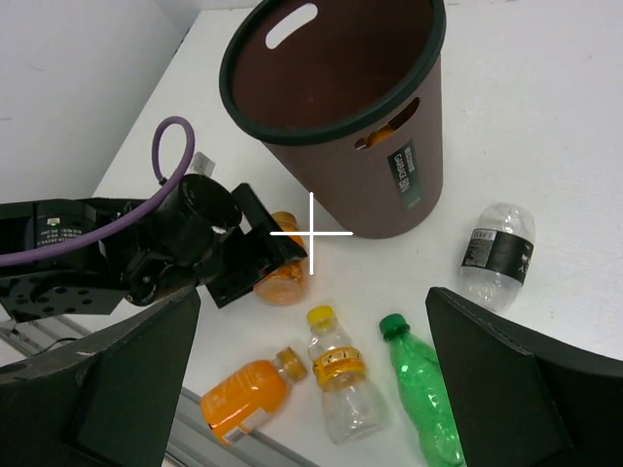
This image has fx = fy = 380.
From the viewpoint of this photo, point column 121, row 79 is 0.852 meters away.
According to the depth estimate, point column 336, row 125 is 0.273 meters from the camera.
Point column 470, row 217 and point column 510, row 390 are 0.404 meters apart.
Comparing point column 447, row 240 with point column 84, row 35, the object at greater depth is point column 84, row 35.
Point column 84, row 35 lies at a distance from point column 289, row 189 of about 0.582 meters.
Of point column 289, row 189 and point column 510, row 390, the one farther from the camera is point column 289, row 189.
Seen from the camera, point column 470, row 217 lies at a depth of 0.459 meters.
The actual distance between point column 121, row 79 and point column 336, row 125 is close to 0.785 meters.
